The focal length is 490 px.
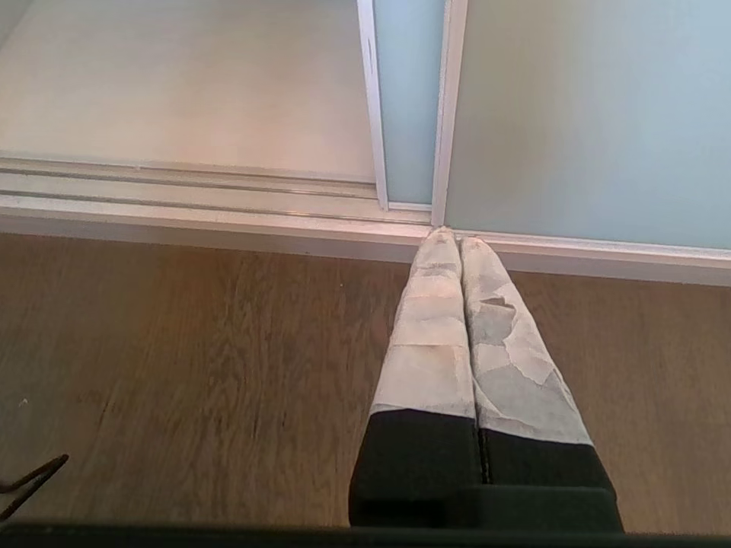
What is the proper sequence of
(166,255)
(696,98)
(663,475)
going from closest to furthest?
1. (696,98)
2. (663,475)
3. (166,255)

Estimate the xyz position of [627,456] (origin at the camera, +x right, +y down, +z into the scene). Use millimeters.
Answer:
(376, 262, 667)

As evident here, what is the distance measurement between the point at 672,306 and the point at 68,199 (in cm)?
98.6

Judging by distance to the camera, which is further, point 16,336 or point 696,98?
point 16,336

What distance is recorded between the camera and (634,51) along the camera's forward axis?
41.8 cm

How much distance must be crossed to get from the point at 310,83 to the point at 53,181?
1.487ft

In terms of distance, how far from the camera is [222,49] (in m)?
0.94

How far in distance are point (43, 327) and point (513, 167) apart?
0.75 metres

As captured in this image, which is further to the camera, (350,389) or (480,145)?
(350,389)

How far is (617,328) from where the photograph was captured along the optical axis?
74.1 centimetres

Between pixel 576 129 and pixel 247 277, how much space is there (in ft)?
1.79

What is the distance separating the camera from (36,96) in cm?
91.9

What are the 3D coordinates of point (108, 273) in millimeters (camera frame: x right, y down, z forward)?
(-417, 0, 841)

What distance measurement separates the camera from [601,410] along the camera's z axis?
69.4cm

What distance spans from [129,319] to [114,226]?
0.15 metres

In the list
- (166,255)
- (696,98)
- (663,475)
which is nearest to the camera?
(696,98)

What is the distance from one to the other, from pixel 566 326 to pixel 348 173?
42.8 cm

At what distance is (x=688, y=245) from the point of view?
682mm

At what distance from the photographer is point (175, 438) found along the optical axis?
2.360 feet

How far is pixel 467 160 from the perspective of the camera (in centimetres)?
58.2

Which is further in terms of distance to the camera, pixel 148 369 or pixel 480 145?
pixel 148 369

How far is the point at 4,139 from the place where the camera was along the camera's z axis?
88.0 cm

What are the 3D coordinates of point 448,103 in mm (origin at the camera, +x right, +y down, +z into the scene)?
(88, -179, 506)
